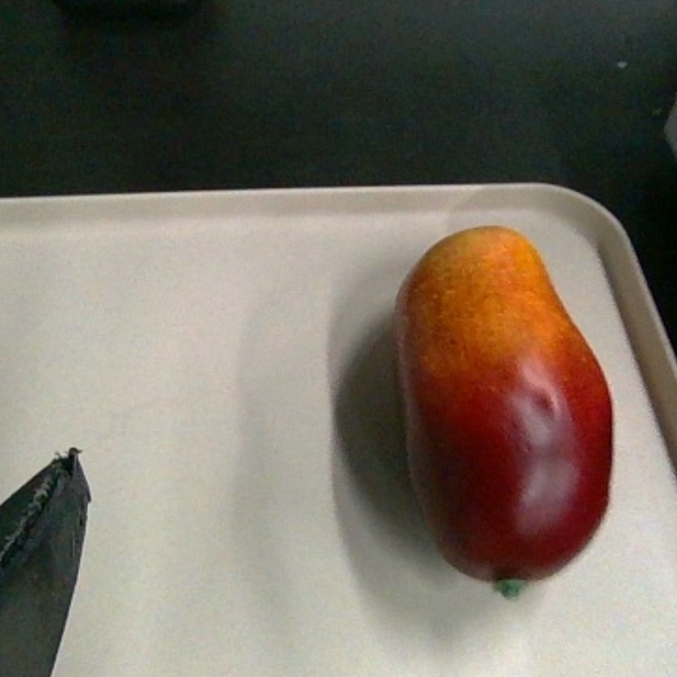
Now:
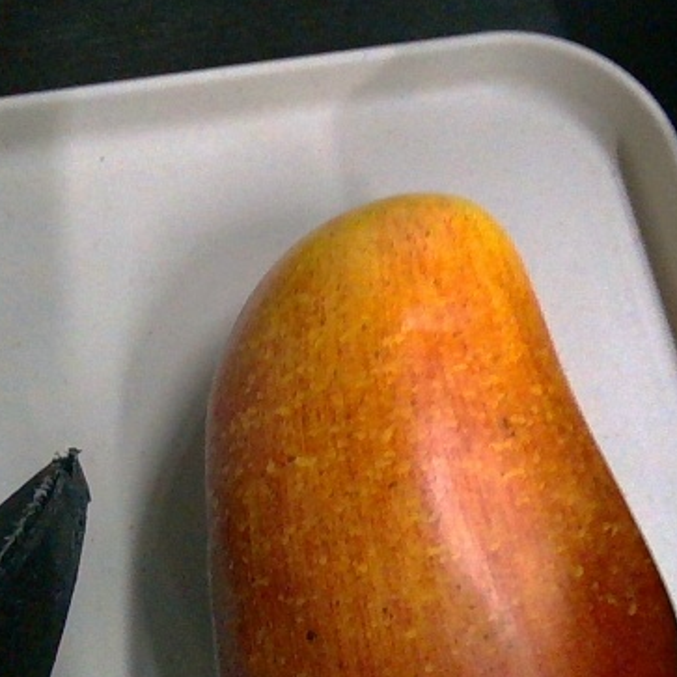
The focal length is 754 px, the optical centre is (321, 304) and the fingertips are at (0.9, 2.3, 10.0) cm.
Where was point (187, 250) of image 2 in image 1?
[366, 271]
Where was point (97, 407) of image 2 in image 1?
[317, 337]
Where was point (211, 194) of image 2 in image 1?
[381, 247]
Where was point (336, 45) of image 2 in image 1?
[449, 182]
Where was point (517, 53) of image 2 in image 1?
[546, 194]
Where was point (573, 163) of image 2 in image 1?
[574, 251]
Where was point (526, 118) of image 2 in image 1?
[550, 227]
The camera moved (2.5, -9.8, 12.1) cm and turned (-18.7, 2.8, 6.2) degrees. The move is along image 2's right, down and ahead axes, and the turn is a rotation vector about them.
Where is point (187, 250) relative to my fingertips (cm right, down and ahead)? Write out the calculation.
Match in image 1: (366, 271)
Lens distortion: small
Corrected for the turn = (366, 271) rotated by (18.7, -2.8, -6.2) degrees = (313, 9)
Disparity in y = 9 - 250 = -241 px
Pixels from centre = 9 - 304 = -295 px
Depth = (focal length * move down - pixels from centre * move ahead) / disparity = (754 * (-9.8) - (-295) * 12.1) / (-241) = (-7389.2 - (-3569.5)) / (-241) = -3819.7 / (-241) = 15.8 cm
Right of the camera = (x - centre x) * depth / focal length = (187 - 321) * 15.8 / 754 = -2.8 cm
Down from the camera = (y - centre y) * depth / focal length = (250 - 304) * 15.8 / 754 = -1.1 cm
From the fingertips = (right, down, depth) - fingertips = (-2.8, -1.1, 15.8) - (0.9, 2.3, 10.0) = (-3.7, -3.4, 5.8) cm
If I closed now, would that point be between the fingertips? no
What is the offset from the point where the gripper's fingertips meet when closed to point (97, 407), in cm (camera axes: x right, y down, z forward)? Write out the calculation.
Match in image 1: (317, 337)
Lens distortion: small
Corrected for the turn = (317, 337) rotated by (18.7, -2.8, -6.2) degrees = (269, 88)
Disparity in y = 88 - 407 = -319 px
Pixels from centre = 88 - 304 = -216 px
Depth = (focal length * move down - pixels from centre * move ahead) / disparity = (754 * (-9.8) - (-216) * 12.1) / (-319) = (-7389.2 - (-2613.6)) / (-319) = -4775.6 / (-319) = 15.0 cm
Right of the camera = (x - centre x) * depth / focal length = (97 - 321) * 15.0 / 754 = -4.5 cm
Down from the camera = (y - centre y) * depth / focal length = (407 - 304) * 15.0 / 754 = 2.0 cm
From the fingertips = (right, down, depth) - fingertips = (-4.5, 2.0, 15.0) - (0.9, 2.3, 10.0) = (-5.4, -0.3, 5.0) cm
If I closed now, would that point be between the fingertips? no
